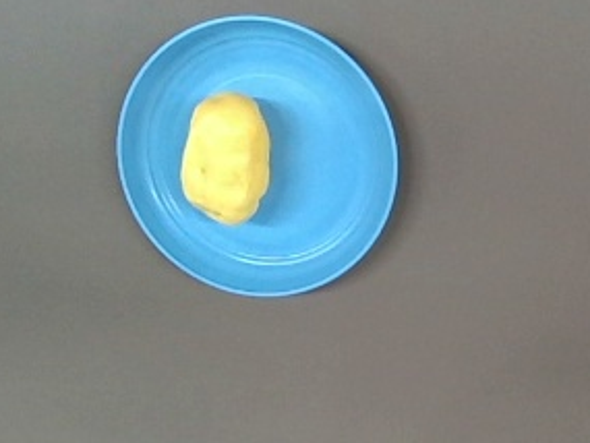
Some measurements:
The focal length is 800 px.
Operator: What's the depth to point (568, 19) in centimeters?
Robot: 52.6
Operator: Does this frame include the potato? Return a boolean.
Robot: true
